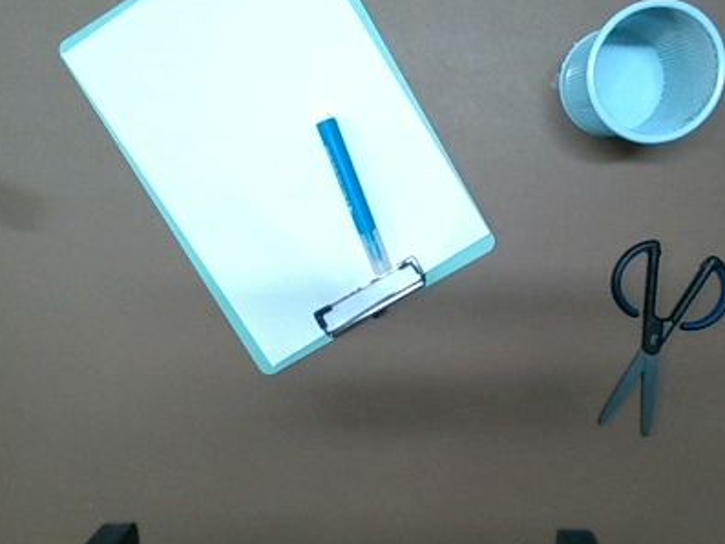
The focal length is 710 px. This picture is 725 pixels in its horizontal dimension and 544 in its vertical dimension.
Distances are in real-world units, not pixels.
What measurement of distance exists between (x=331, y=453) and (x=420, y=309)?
0.15 m

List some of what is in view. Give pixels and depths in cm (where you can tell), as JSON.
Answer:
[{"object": "blue mesh cup", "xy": [645, 70]}, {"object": "blue marker", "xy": [349, 192], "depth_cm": 55.1}, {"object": "white clipboard", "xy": [231, 84], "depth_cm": 56.0}]

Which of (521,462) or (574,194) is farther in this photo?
(521,462)

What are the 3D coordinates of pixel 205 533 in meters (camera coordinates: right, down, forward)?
(-0.138, 0.231, 0.622)

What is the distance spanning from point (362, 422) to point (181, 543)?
197 mm

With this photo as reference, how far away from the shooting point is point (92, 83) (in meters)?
0.57

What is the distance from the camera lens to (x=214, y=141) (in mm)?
567

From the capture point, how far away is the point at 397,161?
1.835ft

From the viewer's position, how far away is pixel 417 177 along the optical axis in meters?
0.56

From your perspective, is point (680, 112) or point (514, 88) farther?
point (514, 88)

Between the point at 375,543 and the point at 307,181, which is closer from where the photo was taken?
the point at 307,181

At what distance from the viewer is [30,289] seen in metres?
0.60

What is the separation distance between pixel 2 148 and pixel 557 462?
524 mm

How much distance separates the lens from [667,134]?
45.5cm

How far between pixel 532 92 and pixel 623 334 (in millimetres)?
210

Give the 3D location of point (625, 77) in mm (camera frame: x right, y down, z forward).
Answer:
(201, -149, 532)

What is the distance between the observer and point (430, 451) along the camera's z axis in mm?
596

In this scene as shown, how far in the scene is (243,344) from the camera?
0.59 metres
